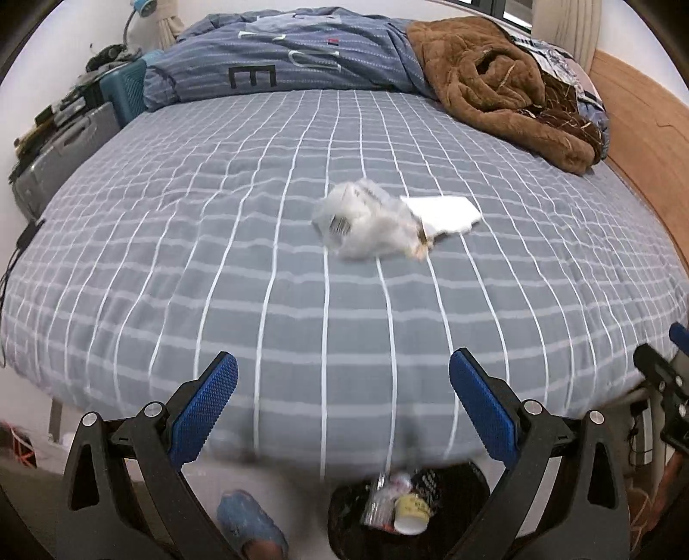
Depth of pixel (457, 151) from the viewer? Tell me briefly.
Roughly 415 mm.
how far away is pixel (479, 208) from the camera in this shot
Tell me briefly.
Depth: 306 mm.
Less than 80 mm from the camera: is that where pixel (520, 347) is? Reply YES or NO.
NO.
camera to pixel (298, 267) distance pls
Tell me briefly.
Somewhere near 235 mm.
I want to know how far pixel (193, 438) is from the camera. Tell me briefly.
Pixel (193, 438) sits about 65 mm away.
